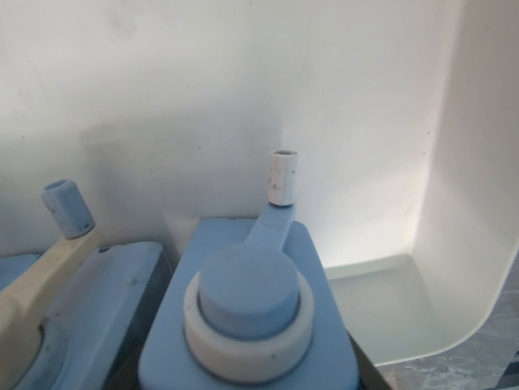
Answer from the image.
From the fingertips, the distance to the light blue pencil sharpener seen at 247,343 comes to 4 cm.
